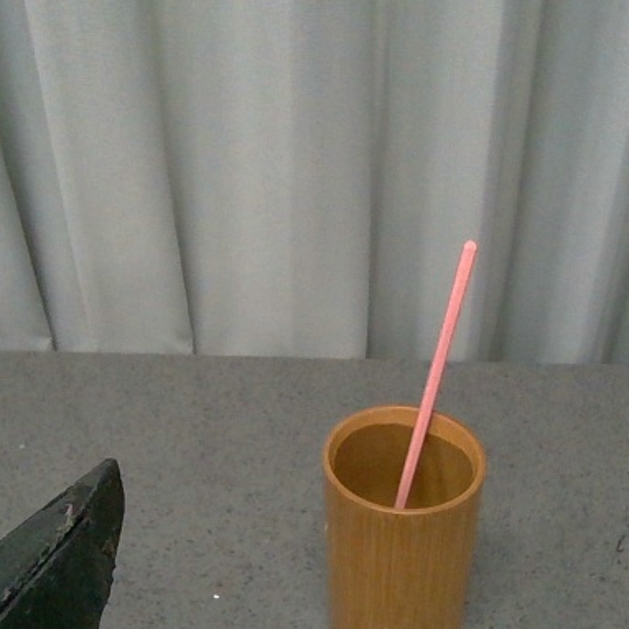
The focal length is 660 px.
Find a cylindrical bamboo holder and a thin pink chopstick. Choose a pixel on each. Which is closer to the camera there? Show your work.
Cylindrical bamboo holder: at (402, 570), depth ≈ 32.2 cm
Thin pink chopstick: at (437, 371), depth ≈ 35.5 cm
Comparison: 32.2 < 35.5
Closer: cylindrical bamboo holder
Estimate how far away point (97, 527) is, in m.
0.089
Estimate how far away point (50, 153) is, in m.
0.562
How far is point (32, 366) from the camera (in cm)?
62.8
